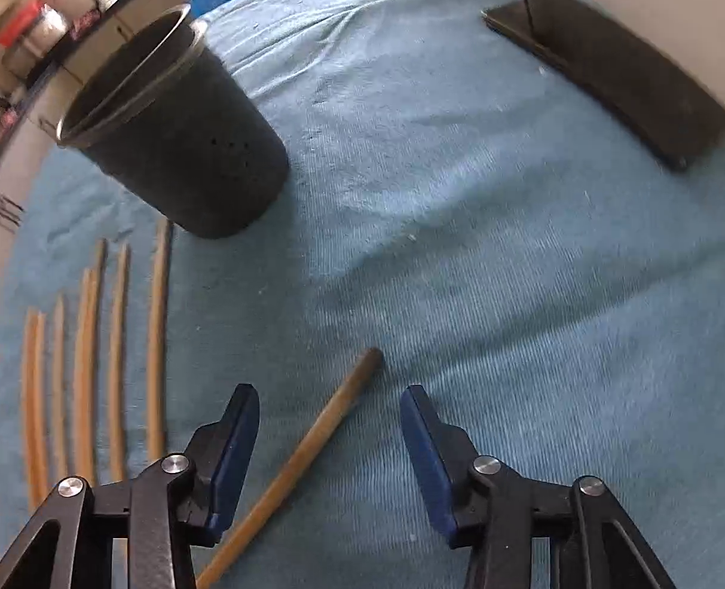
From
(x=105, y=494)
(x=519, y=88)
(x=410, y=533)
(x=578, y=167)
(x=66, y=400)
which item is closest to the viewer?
(x=105, y=494)

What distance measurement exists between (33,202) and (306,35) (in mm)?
441

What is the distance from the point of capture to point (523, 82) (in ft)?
0.531

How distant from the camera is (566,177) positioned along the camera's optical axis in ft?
0.450

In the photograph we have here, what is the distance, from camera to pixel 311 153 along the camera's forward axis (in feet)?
0.613

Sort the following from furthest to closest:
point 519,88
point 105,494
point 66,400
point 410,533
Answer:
1. point 66,400
2. point 519,88
3. point 410,533
4. point 105,494

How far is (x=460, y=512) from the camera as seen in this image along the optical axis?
0.223 feet

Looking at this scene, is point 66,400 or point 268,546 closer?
point 268,546

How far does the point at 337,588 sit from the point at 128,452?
132 millimetres

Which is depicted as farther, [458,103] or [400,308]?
[458,103]

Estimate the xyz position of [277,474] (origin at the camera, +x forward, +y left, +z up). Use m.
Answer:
(0.131, 0.033, -0.072)

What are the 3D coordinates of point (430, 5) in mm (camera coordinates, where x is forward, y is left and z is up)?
(211, -58, 217)

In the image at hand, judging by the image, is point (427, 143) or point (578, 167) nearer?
point (578, 167)

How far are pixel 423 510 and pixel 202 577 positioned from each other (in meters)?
0.102

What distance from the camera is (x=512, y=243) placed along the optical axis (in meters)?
0.136

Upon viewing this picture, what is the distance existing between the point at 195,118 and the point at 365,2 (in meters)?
0.221

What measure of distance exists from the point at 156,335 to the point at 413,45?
23.5cm

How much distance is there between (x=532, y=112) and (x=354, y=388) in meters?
0.155

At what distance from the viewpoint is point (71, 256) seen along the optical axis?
245 millimetres

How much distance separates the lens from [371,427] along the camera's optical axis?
128 millimetres

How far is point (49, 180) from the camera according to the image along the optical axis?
351mm

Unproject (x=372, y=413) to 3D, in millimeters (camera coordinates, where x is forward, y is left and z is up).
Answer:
(130, -4, -43)

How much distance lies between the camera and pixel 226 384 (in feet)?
0.502
